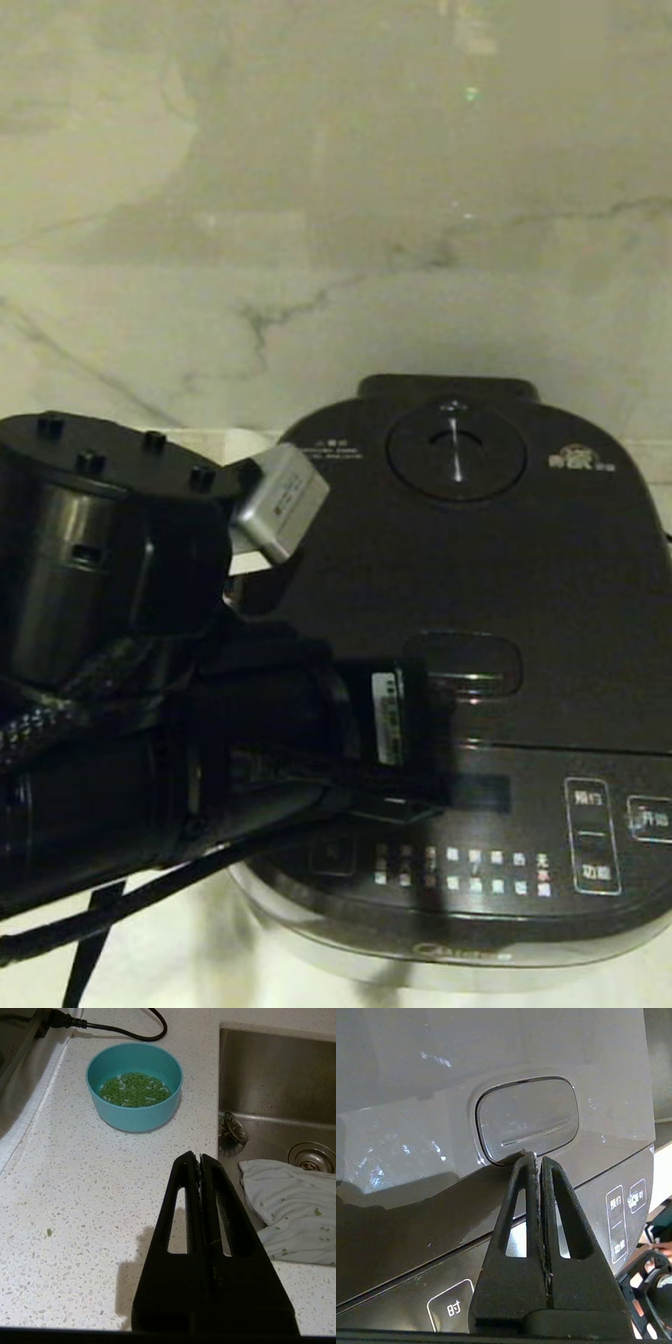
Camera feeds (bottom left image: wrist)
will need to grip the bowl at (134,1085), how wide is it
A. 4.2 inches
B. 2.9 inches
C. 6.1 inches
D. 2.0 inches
A
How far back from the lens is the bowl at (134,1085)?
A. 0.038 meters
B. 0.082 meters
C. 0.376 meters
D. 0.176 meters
C
